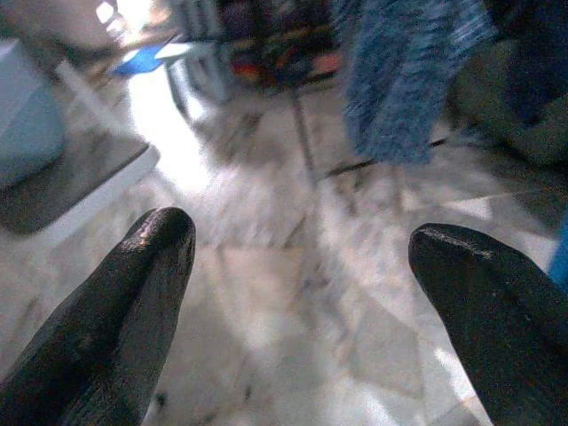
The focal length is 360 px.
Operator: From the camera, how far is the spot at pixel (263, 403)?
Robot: 0.777 meters.
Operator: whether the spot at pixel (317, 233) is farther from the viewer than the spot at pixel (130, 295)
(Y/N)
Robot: Y.
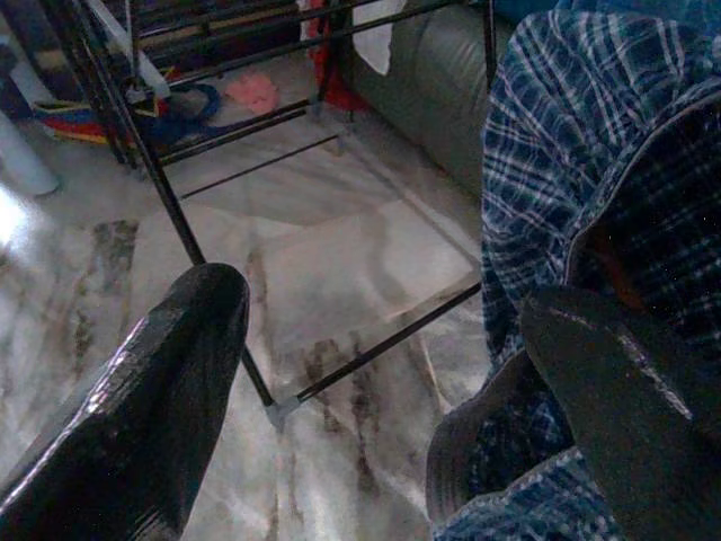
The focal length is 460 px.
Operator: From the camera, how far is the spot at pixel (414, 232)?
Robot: 1.014 meters.
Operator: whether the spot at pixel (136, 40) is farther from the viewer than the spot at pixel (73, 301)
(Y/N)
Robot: N.
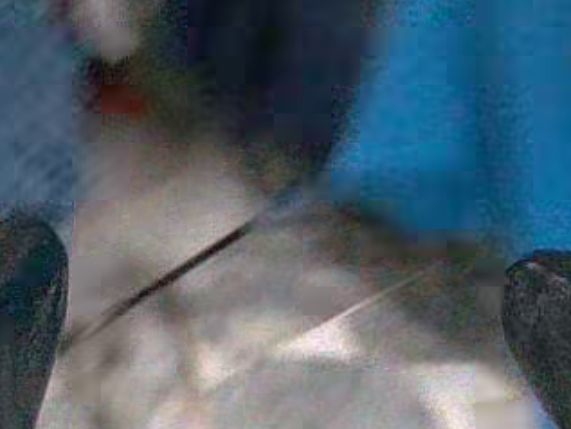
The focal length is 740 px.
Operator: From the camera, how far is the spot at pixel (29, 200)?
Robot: 0.653 meters.
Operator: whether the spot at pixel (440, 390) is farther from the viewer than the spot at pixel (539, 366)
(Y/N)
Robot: Y.
